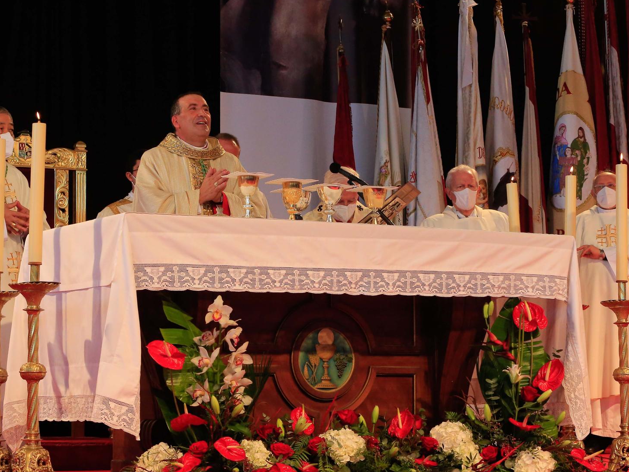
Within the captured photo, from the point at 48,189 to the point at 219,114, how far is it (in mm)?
1958

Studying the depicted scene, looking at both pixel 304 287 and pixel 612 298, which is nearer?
pixel 304 287

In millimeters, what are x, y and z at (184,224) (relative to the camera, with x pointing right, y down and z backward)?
(-451, -38, -3671)

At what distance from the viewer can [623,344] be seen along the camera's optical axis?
437cm

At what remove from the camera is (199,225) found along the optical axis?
3692mm

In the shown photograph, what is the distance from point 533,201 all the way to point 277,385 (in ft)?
13.6

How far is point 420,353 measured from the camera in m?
4.35

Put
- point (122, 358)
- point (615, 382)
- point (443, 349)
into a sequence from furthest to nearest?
point (615, 382)
point (443, 349)
point (122, 358)

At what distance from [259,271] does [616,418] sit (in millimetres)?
3382

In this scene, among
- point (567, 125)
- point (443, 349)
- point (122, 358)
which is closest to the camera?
point (122, 358)

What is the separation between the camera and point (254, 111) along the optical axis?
7.48 metres

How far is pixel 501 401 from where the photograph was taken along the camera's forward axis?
4217 millimetres

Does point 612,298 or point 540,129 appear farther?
point 540,129

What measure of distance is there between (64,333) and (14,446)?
0.54 meters

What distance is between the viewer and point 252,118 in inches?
294

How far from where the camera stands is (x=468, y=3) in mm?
7569

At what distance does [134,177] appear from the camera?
21.2 ft

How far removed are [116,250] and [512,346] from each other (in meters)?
1.68

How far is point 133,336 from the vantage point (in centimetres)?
349

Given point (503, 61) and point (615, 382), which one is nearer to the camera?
point (615, 382)

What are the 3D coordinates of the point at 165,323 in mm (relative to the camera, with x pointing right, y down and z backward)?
(-550, 322, -3906)

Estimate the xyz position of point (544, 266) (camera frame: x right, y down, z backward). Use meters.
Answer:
(0.92, 0.12, -4.27)

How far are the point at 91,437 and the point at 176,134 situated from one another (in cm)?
175
